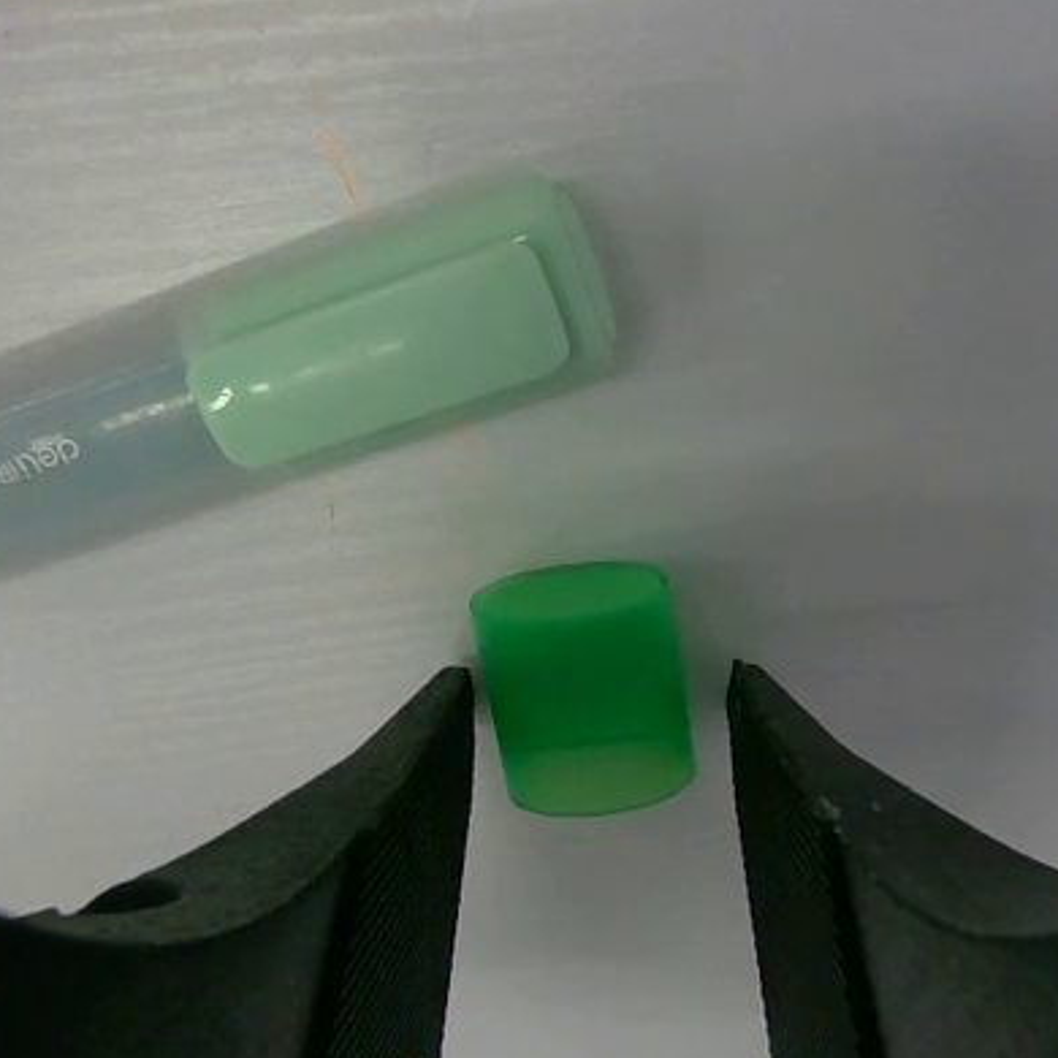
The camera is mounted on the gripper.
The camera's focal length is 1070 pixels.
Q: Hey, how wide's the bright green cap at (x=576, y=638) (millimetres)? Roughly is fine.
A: Best guess: 25 mm.
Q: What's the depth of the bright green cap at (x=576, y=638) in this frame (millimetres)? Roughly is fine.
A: Looks like 132 mm.
